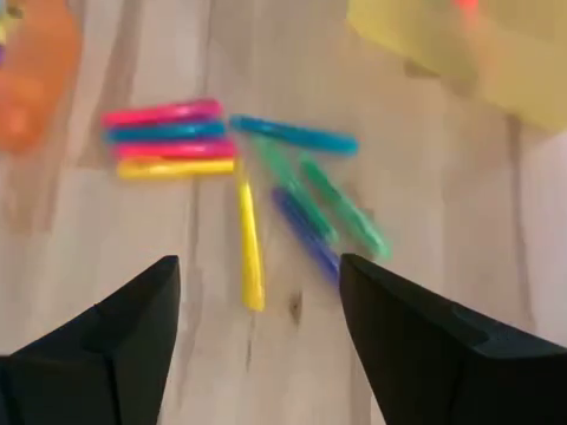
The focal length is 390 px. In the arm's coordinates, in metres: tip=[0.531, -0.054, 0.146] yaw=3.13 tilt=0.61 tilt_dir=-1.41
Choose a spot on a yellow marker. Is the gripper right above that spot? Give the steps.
Yellow marker: pixel (131, 169)
Spot straight below the gripper: (272, 291)
Gap right in the picture ≈ -0.095 m
Gap up in the picture ≈ 0.082 m
Picture right, in the arm's axes = (cos(yaw), sin(yaw)) = (cos(3.13), sin(3.13)) = (-1.000, 0.012)
Picture up, in the arm's axes = (-sin(yaw), cos(yaw)) = (-0.012, -1.000)
Move = gap right × picture right + gap up × picture up = -0.095 × (-1.000, 0.012) + 0.082 × (-0.012, -1.000) = (0.094, -0.083) m
Target = tip + move = (0.531, -0.054) + (0.094, -0.083) = (0.625, -0.137) m
Distance to move = √(0.094² + (-0.083)²) = 0.125 m
Lined up (within 0.02 m)? 0.125 ≥ 0.02, so no
